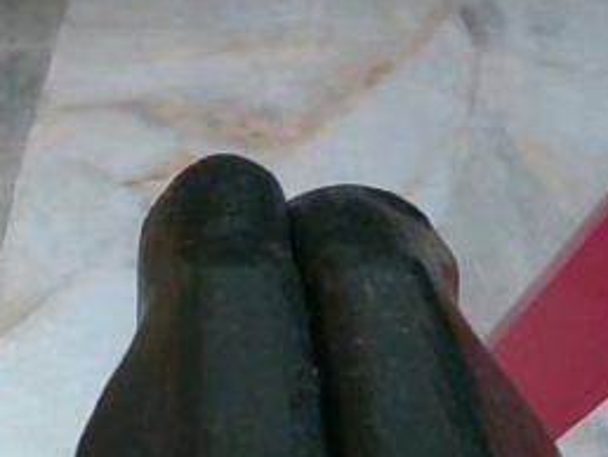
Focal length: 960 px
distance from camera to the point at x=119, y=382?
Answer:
7.4 centimetres
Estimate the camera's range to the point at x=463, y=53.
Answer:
86.8 centimetres
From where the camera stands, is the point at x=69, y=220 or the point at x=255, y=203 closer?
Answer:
the point at x=255, y=203
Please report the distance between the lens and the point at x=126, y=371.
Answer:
7.4 centimetres
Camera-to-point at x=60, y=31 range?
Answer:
84.9 centimetres
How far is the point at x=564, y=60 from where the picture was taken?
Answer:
87.0 centimetres
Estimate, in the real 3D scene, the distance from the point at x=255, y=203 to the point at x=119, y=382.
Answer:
2.3 centimetres
